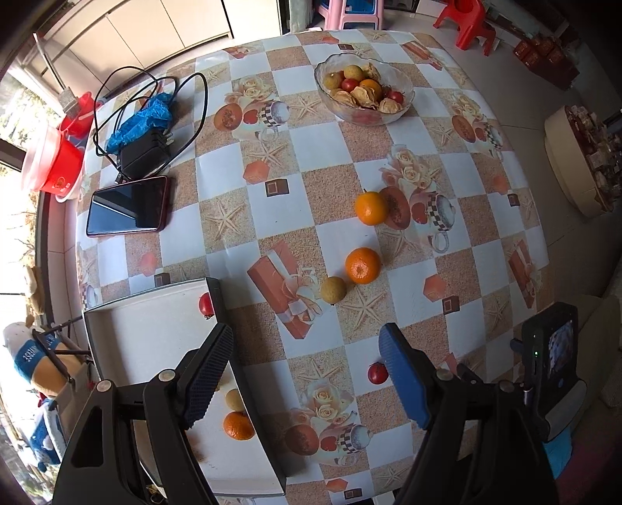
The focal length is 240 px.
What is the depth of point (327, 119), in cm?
26.8
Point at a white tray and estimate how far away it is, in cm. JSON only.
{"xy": [139, 335], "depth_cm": 24.3}
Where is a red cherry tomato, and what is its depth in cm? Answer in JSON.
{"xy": [206, 307], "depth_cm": 22.9}
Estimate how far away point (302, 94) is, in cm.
27.2
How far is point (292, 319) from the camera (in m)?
0.25
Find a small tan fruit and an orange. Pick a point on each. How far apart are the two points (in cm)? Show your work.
Small tan fruit: pixel (333, 290), depth ≈ 22.8 cm
Orange: pixel (364, 260), depth ≈ 22.2 cm
Offset in the image plane ≈ 4.0 cm
Depth offset = 22.8 − 22.2 = 0.6 cm
Total distance = √(offset in the image plane² + depth offset²) = √(4.0² + 0.6²) = 4.0 cm
